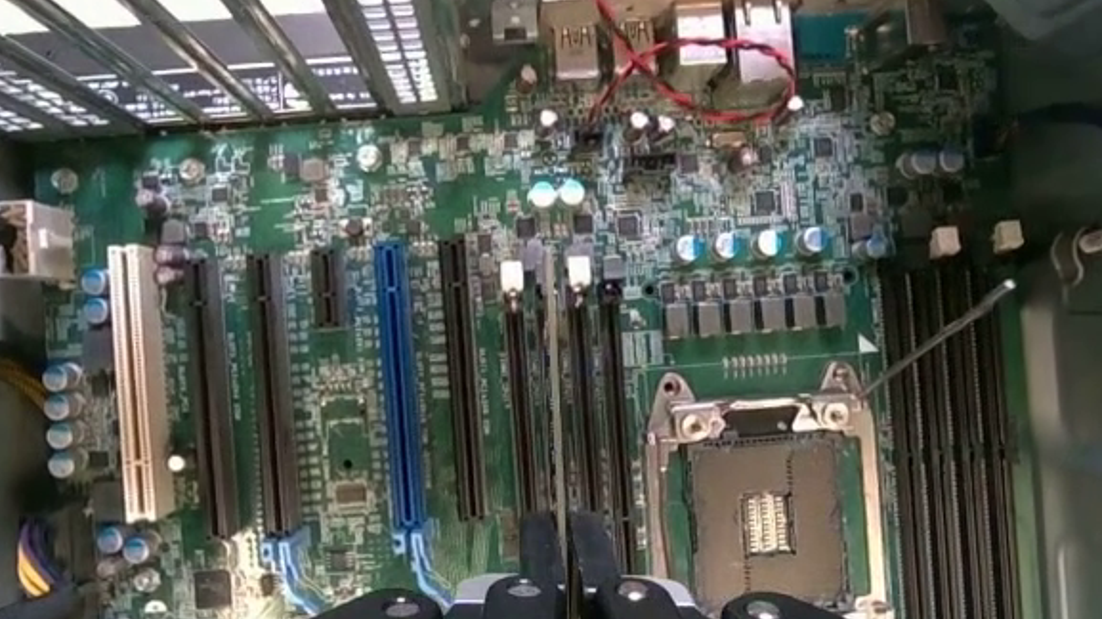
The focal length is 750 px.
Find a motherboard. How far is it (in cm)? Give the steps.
Pixel: (354, 346)
Edge pixels: (68, 370), (1007, 333)
Size in the image = sqrt((1007 - 68)**2 + (370 - 333)**2) = 940 px
Actual size ~ 30.9 cm
Distance = focal length * actual size / size in the image = 750 * 30.9 / 940 = 24.7 cm
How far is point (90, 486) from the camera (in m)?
0.244
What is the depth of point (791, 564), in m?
0.246
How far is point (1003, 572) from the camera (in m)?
0.245
